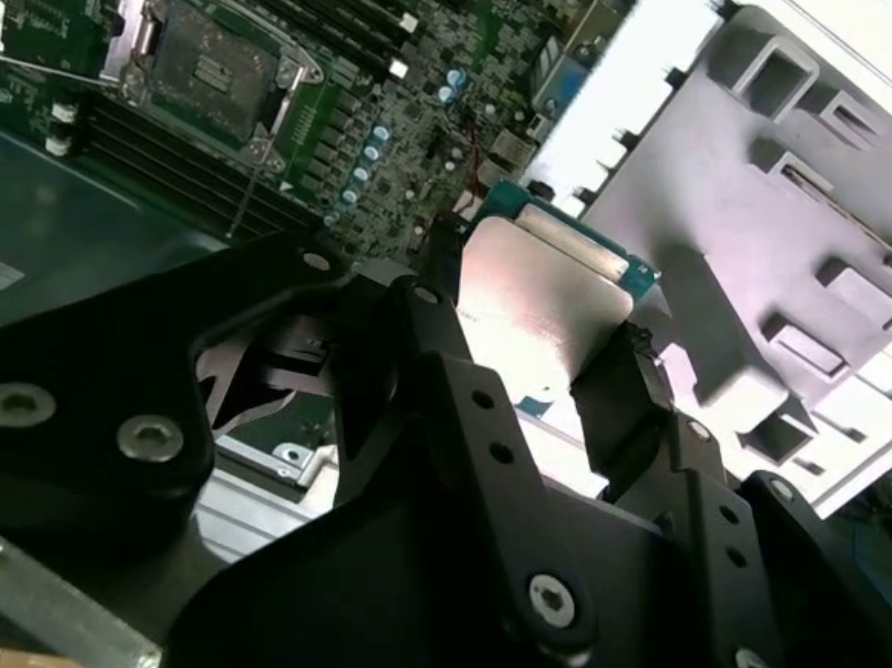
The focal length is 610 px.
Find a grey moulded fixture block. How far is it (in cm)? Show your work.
Location: (759, 66)
Endpoints: (741, 99), (788, 38)
Size in pixels = sqrt((788 - 741)^2 + (99 - 38)^2) = 77 px
Actual size ≈ 3.9 cm
Distance from the camera = focal length * actual size / size in pixels = 610 * 3.9 / 77 = 30.9 cm
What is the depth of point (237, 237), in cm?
36.9
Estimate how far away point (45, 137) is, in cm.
34.4
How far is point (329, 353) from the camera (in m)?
0.10
